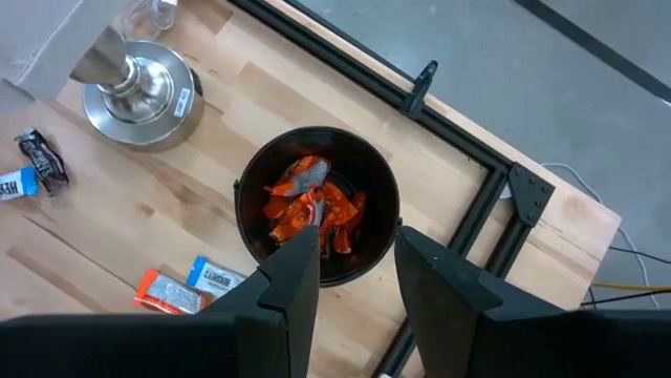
How far away does pixel (664, 146) sit from the point where this was shot?
1.413 metres
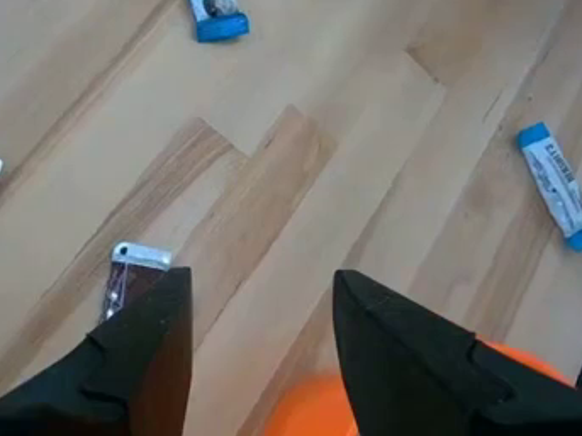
How far away does pixel (133, 329) sit from the point where this was shot?
0.076 metres
